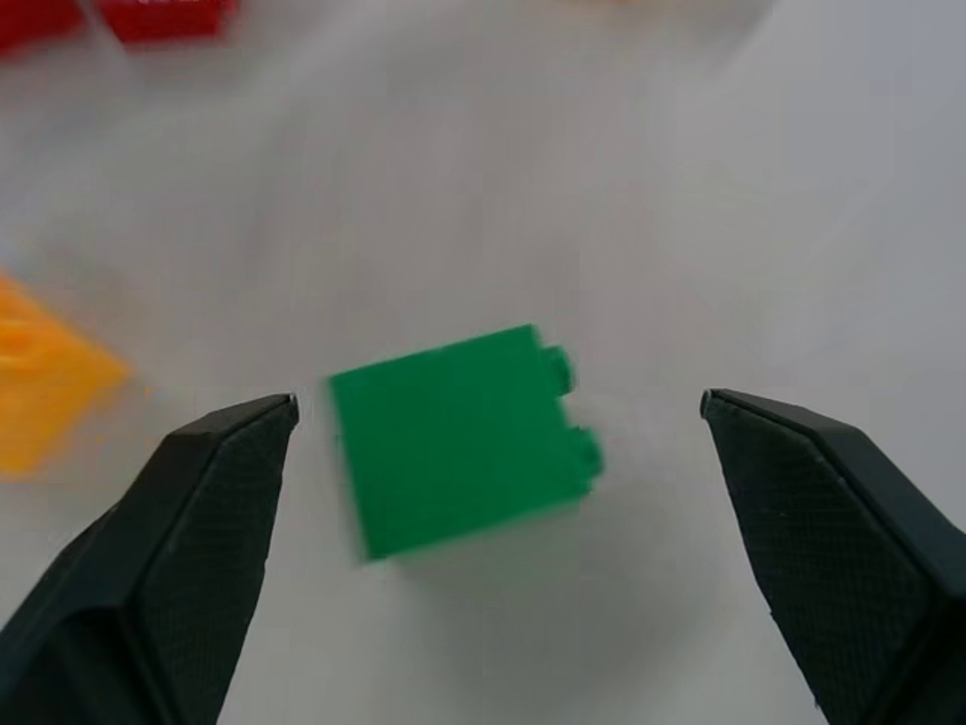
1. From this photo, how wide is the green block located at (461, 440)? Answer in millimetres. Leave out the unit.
38
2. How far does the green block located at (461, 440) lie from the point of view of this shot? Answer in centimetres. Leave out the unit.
10.0
